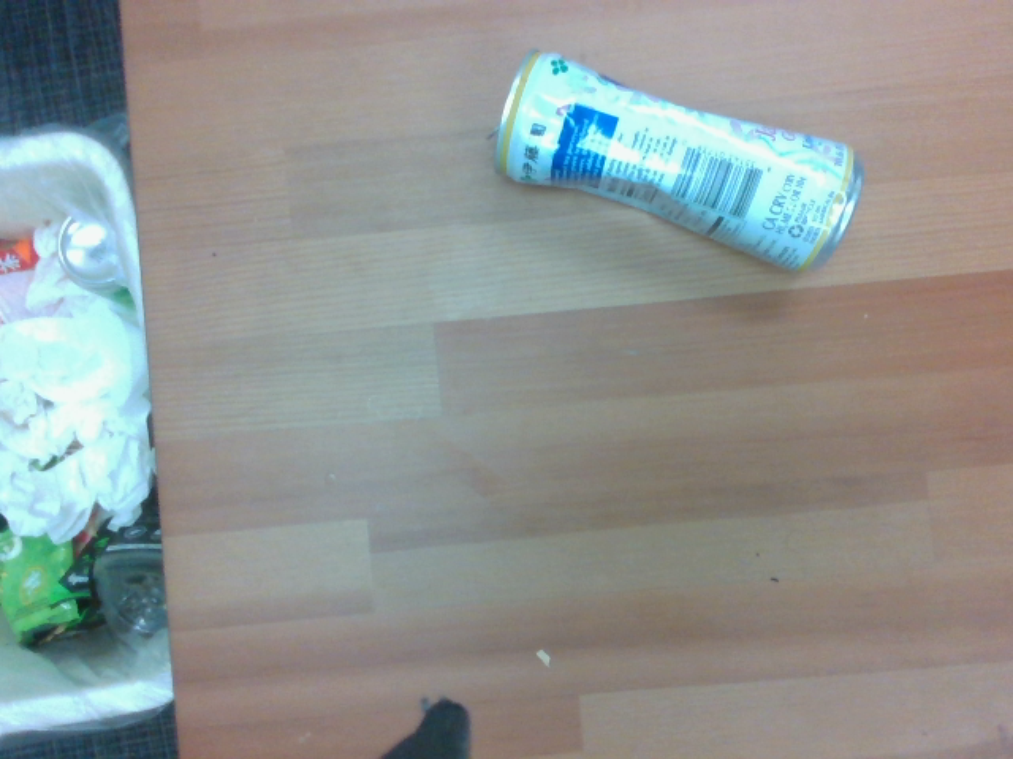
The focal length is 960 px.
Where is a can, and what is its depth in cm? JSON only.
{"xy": [682, 157], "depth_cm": 38.3}
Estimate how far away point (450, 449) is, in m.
0.438
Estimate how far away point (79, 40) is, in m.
1.285
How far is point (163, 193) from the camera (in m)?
0.445
